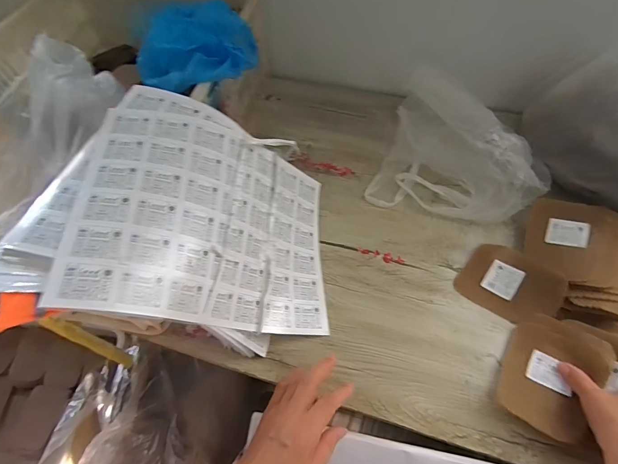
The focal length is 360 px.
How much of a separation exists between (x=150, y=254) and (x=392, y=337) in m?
0.321

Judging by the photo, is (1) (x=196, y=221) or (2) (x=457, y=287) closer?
(1) (x=196, y=221)

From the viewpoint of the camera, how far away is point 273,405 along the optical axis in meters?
0.381

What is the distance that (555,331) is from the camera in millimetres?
450

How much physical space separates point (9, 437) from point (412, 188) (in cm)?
111.9

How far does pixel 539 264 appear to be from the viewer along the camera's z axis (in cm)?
49.3

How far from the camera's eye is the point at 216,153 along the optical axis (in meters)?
0.455

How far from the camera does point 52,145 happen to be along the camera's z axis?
0.459m

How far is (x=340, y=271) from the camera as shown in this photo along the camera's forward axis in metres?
0.538

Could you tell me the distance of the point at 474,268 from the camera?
0.522 metres

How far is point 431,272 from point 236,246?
0.945 ft

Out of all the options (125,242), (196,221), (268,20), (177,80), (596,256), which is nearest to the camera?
(125,242)

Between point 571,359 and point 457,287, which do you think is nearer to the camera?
point 571,359

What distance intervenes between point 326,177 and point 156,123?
29.4 cm

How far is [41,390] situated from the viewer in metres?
0.905

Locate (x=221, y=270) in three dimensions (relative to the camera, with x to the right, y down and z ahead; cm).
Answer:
(-10.0, 4.4, 41.4)

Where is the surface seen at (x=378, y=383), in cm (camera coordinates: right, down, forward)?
(8.8, 19.1, 45.2)

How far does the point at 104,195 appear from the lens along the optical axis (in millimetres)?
372

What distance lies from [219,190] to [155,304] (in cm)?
15.6

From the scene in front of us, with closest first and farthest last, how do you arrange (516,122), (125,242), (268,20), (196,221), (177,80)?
(125,242) → (196,221) → (177,80) → (516,122) → (268,20)

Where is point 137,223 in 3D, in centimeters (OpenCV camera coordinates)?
(-17.4, -0.8, 36.8)

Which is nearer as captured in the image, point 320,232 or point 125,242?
point 125,242
